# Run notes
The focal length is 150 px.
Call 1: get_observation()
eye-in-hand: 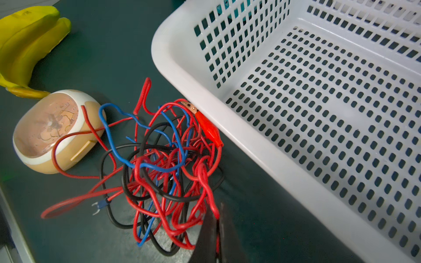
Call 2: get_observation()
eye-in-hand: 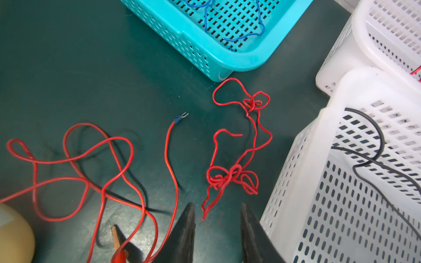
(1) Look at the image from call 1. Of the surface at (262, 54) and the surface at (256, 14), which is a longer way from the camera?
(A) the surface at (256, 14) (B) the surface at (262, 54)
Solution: (B) the surface at (262, 54)
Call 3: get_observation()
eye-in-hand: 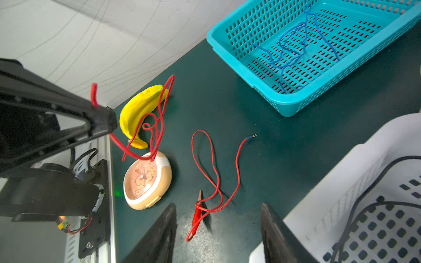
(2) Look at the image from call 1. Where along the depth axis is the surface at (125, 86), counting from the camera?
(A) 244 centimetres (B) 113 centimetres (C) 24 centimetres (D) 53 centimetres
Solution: (C) 24 centimetres
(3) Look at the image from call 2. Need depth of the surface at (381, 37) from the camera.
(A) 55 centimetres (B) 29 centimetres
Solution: (B) 29 centimetres
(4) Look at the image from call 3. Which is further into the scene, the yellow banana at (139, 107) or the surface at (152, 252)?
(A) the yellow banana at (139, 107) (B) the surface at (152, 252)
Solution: (A) the yellow banana at (139, 107)
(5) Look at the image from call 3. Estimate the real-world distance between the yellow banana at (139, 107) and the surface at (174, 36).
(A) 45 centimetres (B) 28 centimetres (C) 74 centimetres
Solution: (B) 28 centimetres
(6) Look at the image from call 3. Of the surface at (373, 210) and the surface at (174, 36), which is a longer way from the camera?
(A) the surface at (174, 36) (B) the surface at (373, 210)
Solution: (A) the surface at (174, 36)
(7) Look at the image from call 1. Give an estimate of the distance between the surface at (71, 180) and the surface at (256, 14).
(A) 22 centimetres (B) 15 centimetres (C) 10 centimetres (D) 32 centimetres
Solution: (D) 32 centimetres
